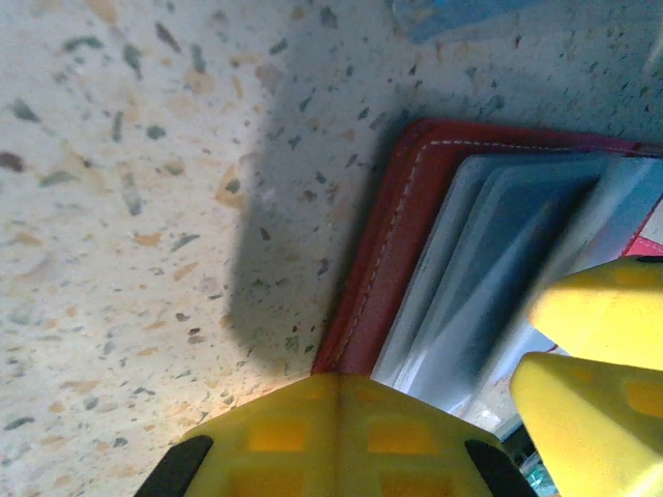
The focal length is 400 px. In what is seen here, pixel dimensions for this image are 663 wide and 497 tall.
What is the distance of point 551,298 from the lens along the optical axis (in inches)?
5.17

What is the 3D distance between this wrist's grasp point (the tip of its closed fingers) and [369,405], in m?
0.020

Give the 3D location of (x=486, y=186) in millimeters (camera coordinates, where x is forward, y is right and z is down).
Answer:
(81, 31, -12)

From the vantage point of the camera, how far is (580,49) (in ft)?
0.272

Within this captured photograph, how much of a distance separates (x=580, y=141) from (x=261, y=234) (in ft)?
0.292

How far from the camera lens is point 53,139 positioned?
3.8 centimetres

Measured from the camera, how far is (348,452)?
60 millimetres

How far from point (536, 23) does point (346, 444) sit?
0.078 m

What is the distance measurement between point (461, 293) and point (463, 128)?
0.051 metres

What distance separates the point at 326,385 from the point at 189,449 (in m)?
0.030

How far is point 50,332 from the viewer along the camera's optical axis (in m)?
0.049

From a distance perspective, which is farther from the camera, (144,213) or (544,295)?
(544,295)

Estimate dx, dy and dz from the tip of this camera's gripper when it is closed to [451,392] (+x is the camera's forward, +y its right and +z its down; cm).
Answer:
(5.0, 4.1, 1.7)

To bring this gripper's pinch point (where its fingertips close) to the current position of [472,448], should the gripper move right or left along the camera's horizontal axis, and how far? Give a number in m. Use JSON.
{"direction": "right", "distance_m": 0.020}

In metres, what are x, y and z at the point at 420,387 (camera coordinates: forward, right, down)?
(0.123, 0.027, 0.043)

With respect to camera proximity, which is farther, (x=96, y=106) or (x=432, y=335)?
(x=432, y=335)

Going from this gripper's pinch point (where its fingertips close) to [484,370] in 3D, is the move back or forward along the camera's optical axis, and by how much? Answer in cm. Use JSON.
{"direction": "forward", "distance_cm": 6.1}

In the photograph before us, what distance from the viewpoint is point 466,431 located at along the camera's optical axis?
0.216 ft

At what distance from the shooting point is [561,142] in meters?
0.096

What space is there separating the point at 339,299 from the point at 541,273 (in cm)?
8.4

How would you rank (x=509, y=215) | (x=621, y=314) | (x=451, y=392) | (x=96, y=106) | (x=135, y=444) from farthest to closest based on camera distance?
(x=451, y=392) → (x=621, y=314) → (x=509, y=215) → (x=135, y=444) → (x=96, y=106)

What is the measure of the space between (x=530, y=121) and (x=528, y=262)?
52 mm

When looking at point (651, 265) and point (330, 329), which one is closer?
point (330, 329)

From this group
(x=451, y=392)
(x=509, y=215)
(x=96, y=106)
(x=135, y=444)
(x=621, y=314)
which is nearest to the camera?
(x=96, y=106)

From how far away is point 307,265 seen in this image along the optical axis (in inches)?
2.74

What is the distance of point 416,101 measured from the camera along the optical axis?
2.51 inches

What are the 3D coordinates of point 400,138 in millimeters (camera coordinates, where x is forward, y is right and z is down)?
(64, 11, -18)
